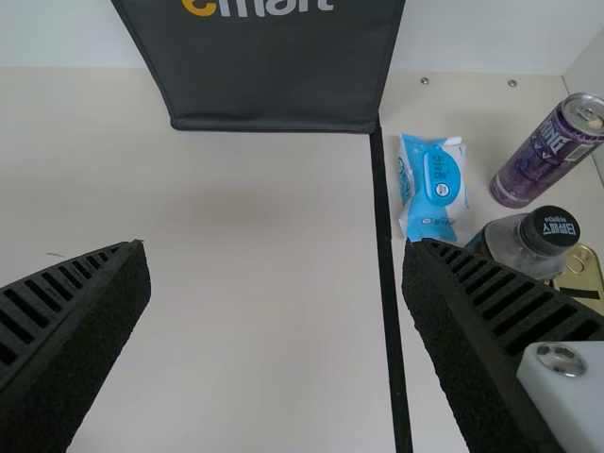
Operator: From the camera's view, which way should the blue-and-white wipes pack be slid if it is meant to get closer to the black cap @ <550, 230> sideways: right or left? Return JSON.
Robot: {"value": "right"}
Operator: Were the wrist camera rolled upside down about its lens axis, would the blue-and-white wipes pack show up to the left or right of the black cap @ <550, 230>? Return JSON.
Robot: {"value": "right"}
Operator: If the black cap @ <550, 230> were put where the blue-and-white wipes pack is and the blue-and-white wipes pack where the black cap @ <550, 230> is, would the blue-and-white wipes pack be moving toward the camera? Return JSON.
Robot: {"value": "yes"}
